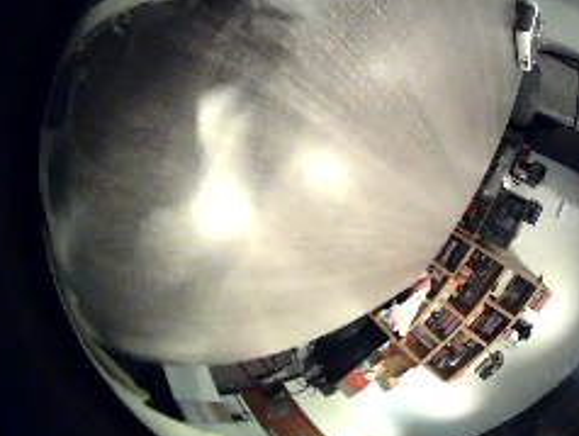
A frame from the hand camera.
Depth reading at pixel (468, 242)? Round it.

Approx. 118 centimeters

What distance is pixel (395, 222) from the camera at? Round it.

Approx. 19 centimeters

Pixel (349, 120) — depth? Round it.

Approx. 10 centimeters

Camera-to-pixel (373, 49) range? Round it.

Approx. 7 centimeters

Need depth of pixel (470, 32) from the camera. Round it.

Approx. 6 centimeters

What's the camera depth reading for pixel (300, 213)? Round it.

Approx. 13 centimeters

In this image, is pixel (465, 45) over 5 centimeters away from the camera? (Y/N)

Y

